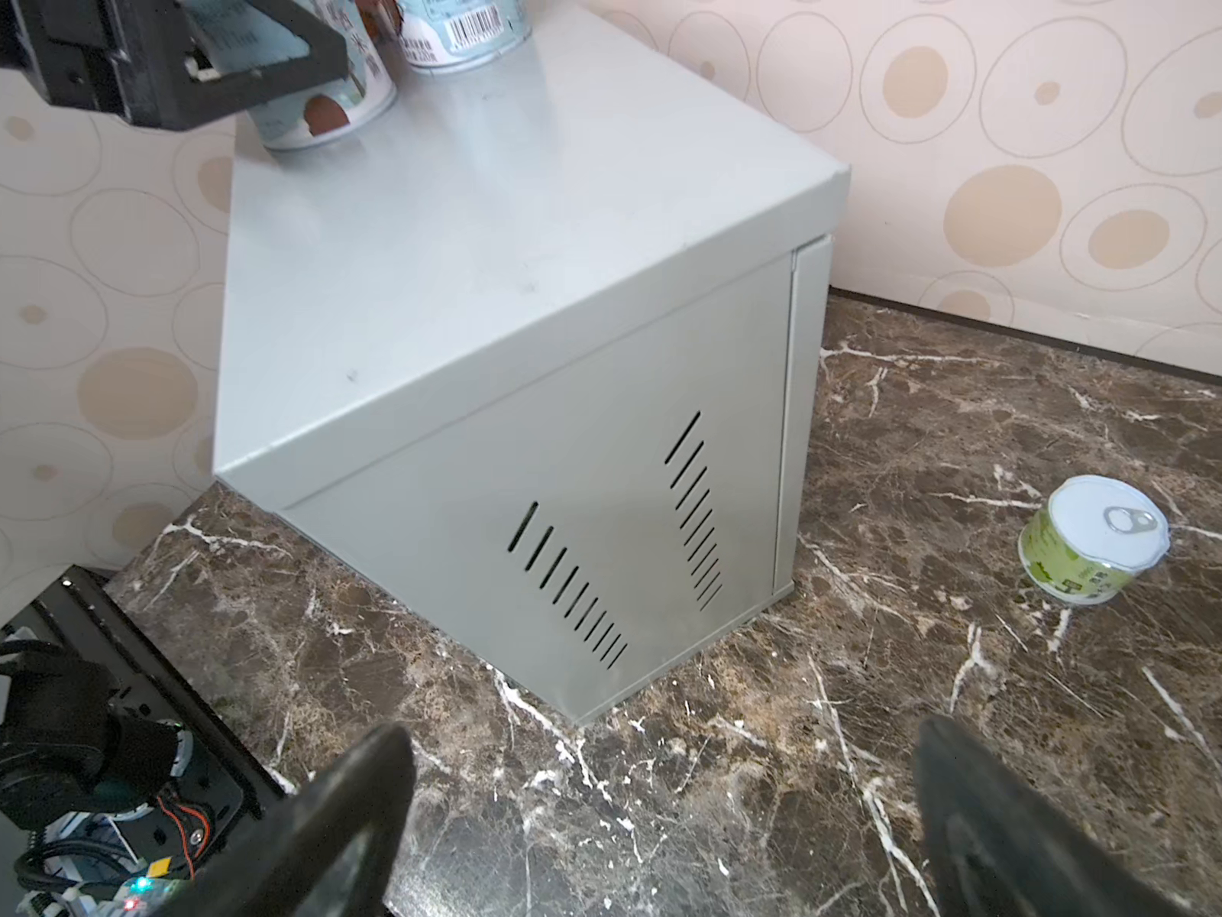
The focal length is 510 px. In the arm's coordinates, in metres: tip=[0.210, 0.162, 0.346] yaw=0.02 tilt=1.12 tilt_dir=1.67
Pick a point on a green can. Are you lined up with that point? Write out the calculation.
Green can: pixel (1097, 533)
Going straight down, the gripper lands at: (734, 836)
Error right in the image ≈ 0.286 m
Error up in the image ≈ 0.166 m
Image right, in the arm's axes = (cos(yaw), sin(yaw)) = (cos(0.02), sin(0.02)) = (1.000, 0.020)
Image up, in the arm's axes = (-sin(yaw), cos(yaw)) = (-0.020, 1.000)
Move = error right × image right + error up × image up = 0.286 × (1.000, 0.020) + 0.166 × (-0.020, 1.000) = (0.283, 0.172) m
New position = tip + move = (0.210, 0.162) + (0.283, 0.172) = (0.493, 0.334) m
Distance to move = √(0.283² + 0.172²) = 0.331 m
Lined up (within 0.02 m)? 0.331 ≥ 0.02, so no
